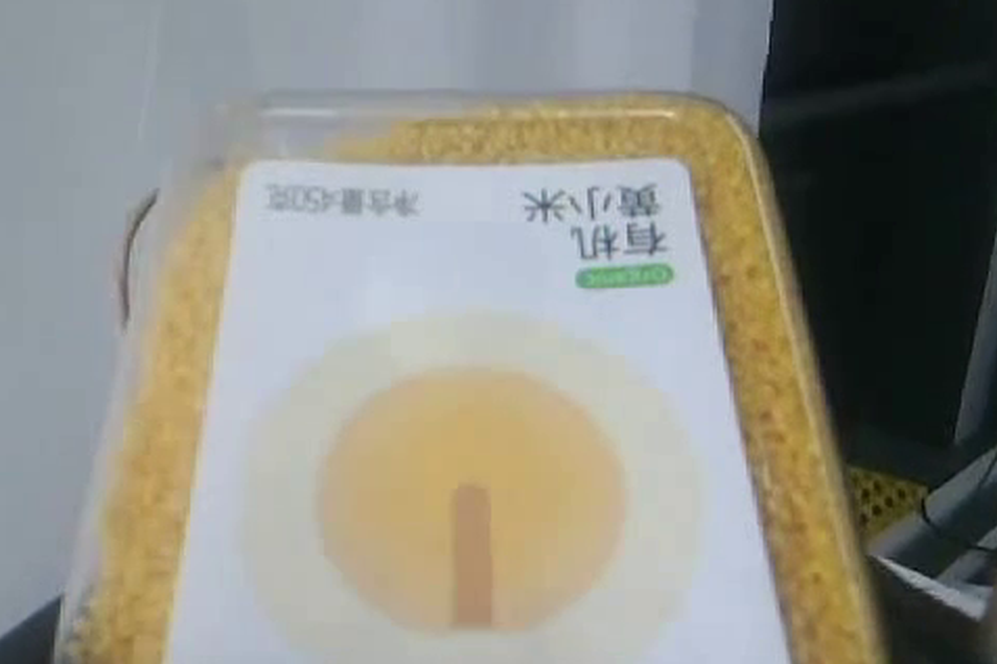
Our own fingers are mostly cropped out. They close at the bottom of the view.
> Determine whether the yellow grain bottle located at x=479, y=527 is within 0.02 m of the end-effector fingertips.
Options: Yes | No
No
